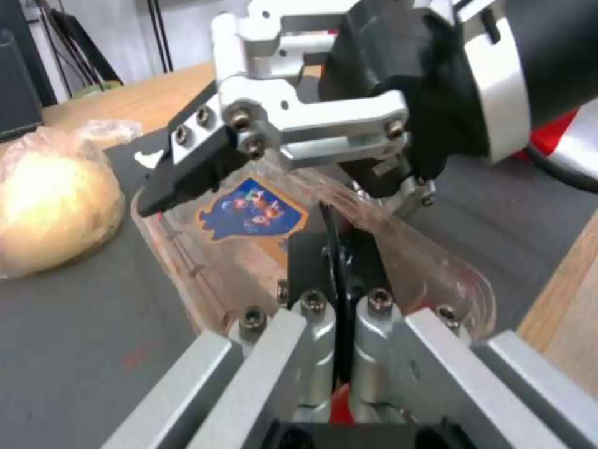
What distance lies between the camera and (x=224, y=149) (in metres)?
0.108

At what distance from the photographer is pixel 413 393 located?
0.081 meters

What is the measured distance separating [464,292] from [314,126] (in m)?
0.136

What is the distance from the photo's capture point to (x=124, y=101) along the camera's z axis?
0.489 m

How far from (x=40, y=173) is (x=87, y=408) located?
134 mm

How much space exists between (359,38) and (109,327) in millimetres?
181

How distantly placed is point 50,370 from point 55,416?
26mm

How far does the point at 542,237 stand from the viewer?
0.658ft

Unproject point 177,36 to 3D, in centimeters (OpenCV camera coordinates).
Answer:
(-104.7, -123.1, 260.8)

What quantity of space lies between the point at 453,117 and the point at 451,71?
0.013 m

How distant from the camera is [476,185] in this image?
0.248 m

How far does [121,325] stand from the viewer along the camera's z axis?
7.09 inches

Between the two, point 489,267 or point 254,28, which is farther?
point 489,267

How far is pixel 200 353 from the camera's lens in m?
0.077

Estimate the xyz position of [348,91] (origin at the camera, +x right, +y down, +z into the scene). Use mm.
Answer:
(19, -37, 111)

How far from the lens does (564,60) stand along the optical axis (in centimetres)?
9.0

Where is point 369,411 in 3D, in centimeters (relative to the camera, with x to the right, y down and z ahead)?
(2.4, 4.6, 9.8)

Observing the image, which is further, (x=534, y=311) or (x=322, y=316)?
(x=534, y=311)

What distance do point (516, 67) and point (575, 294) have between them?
0.136 metres

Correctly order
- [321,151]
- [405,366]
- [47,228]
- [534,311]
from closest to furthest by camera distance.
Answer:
[405,366] → [321,151] → [534,311] → [47,228]

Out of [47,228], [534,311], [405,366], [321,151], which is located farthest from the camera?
[47,228]

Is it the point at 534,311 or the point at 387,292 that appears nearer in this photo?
the point at 387,292

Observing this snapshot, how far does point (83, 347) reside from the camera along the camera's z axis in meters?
0.171
